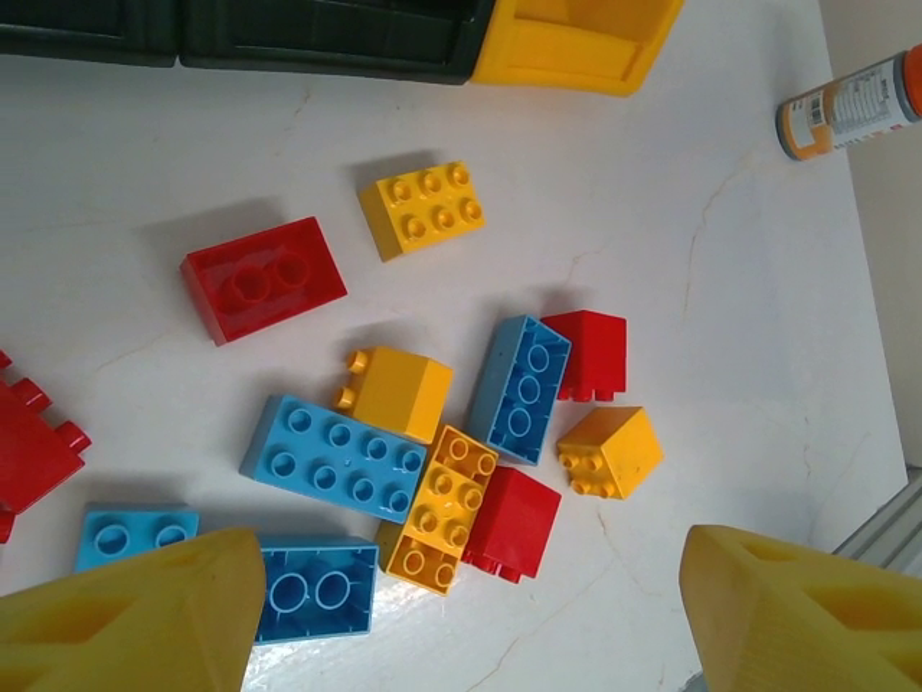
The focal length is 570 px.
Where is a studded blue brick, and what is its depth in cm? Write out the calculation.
Pixel: (319, 575)
Opposite edges: (317, 537), (317, 637)
Span in pixels = 637 − 537 = 100 px
Real span ≈ 3.4 cm
Distance = focal length × real span ÷ span in pixels = 570 × 3.4 ÷ 100 = 19.4 cm
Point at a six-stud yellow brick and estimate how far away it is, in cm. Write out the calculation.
Pixel: (424, 208)
Opposite edges: (369, 225), (473, 189)
Span in pixels = √((473 − 369)² + (225 − 189)²) = 110 px
Real span ≈ 5.0 cm
Distance = focal length × real span ÷ span in pixels = 570 × 5.0 ÷ 110 = 25.9 cm
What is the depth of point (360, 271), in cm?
24.4
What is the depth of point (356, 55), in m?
0.218
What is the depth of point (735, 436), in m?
0.394
